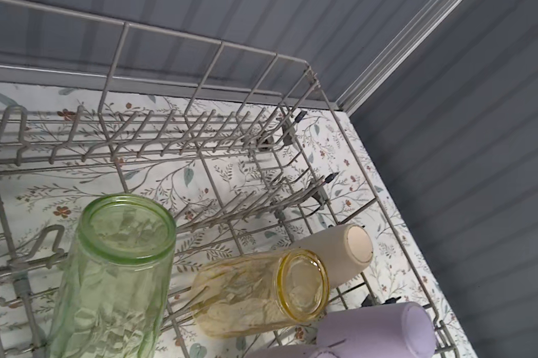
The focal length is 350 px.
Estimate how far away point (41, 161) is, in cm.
38.3
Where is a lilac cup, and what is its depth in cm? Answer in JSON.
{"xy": [381, 338], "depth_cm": 37.8}
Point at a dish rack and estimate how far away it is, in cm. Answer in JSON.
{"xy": [124, 148], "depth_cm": 45.5}
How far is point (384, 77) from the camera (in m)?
0.84
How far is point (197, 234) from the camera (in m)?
0.47
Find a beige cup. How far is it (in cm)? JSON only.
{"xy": [340, 244], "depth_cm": 41.1}
